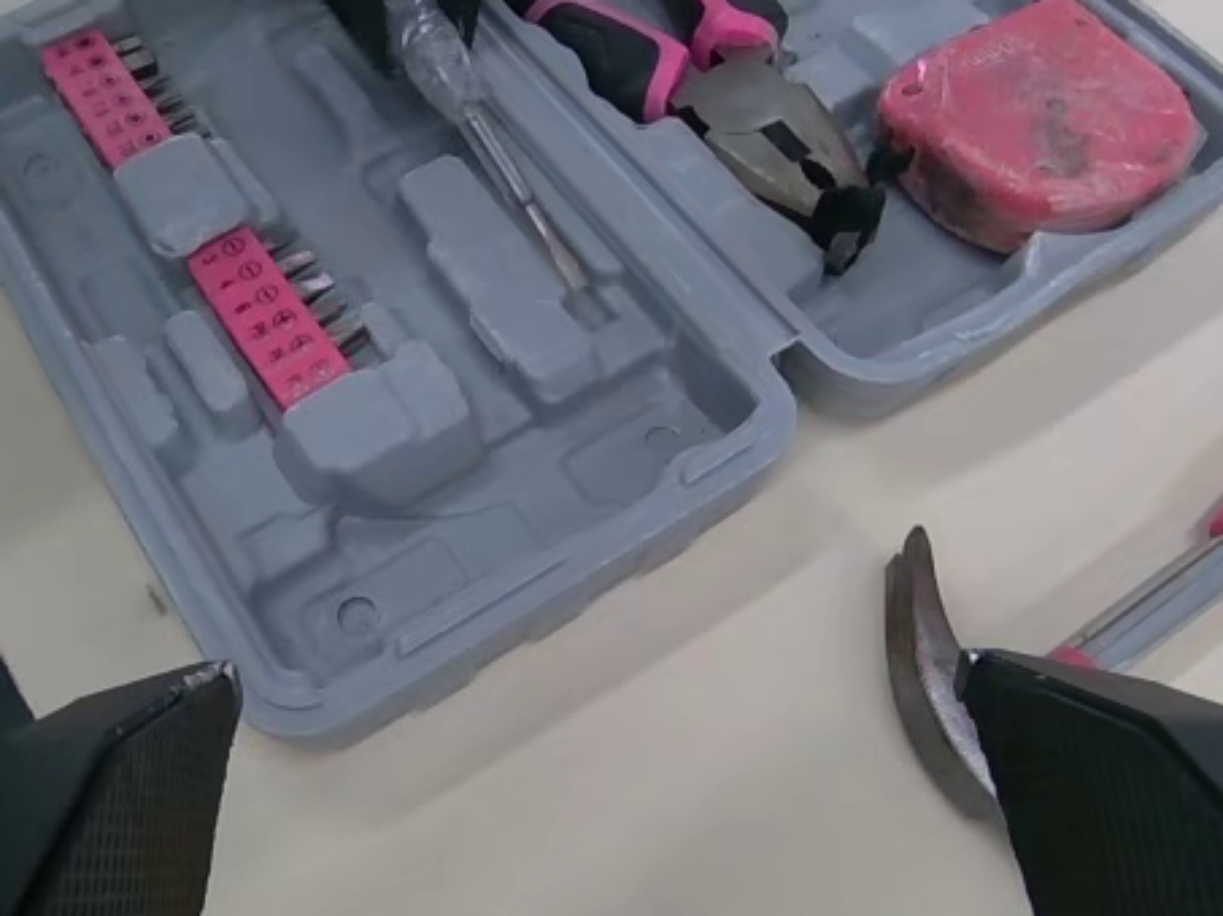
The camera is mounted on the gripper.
The depth of the rounded pink tape measure is 0.224 m.
The estimated width of the rounded pink tape measure is 0.060 m.
